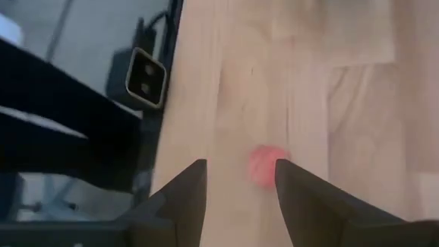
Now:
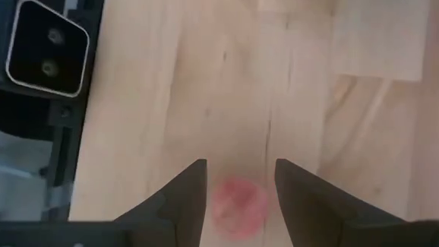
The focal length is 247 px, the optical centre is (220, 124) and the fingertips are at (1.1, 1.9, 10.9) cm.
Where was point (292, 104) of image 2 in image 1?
[302, 94]
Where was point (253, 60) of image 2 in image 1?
[271, 70]
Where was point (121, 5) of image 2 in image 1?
[185, 50]
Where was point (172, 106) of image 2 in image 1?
[219, 108]
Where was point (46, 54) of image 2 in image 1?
[144, 79]
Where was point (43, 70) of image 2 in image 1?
[142, 88]
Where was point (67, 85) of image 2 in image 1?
[153, 99]
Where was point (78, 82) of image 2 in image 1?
[159, 98]
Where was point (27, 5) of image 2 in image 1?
[137, 52]
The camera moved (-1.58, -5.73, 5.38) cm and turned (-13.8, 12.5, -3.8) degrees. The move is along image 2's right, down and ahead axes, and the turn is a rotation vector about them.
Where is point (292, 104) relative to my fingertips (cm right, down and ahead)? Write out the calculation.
Same point in image 1: (302, 94)
Lens distortion: small
With the camera's turn undone = (302, 94) rotated by (13.8, -12.5, 3.8) degrees = (252, 37)
Parallax in y = 37 − 104 = -67 px
Pixels from centre = 37 − 124 = -87 px
Depth = (focal length × move down − pixels from centre × move ahead) / parallax = (247 × (-5.73) − (-87) × 5.38) / (-67) = (-1415.31 − (-468.06)) / (-67) = -947.25 / (-67) = 14.1 cm
Right of the camera = (x − centre x) × depth / focal length = (292 − 220) × 14.1 / 247 = 4.1 cm
Down from the camera = (y − centre y) × depth / focal length = (104 − 124) × 14.1 / 247 = -1.1 cm
Offset = (right, down, depth) − fingertips = (4.1, -1.1, 14.1) − (1.1, 1.9, 10.9) = (3.0, -3.0, 3.2) cm
If I closed now, would that point be between the fingertips? no
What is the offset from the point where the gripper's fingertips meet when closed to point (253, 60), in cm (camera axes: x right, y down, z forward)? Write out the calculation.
Same point in image 1: (271, 70)
Lens distortion: small
With the camera's turn undone = (271, 70) rotated by (13.8, -12.5, 3.8) degrees = (224, 7)
Parallax in y = 7 − 60 = -53 px
Pixels from centre = 7 − 124 = -117 px
Depth = (focal length × move down − pixels from centre × move ahead) / parallax = (247 × (-5.73) − (-117) × 5.38) / (-53) = (-1415.31 − (-629.46)) / (-53) = -785.85 / (-53) = 14.8 cm
Right of the camera = (x − centre x) × depth / focal length = (253 − 220) × 14.8 / 247 = 2.0 cm
Down from the camera = (y − centre y) × depth / focal length = (60 − 124) × 14.8 / 247 = -3.8 cm
Offset = (right, down, depth) − fingertips = (2.0, -3.8, 14.8) − (1.1, 1.9, 10.9) = (0.9, -5.7, 3.9) cm
If I closed now, would that point be between the fingertips? no
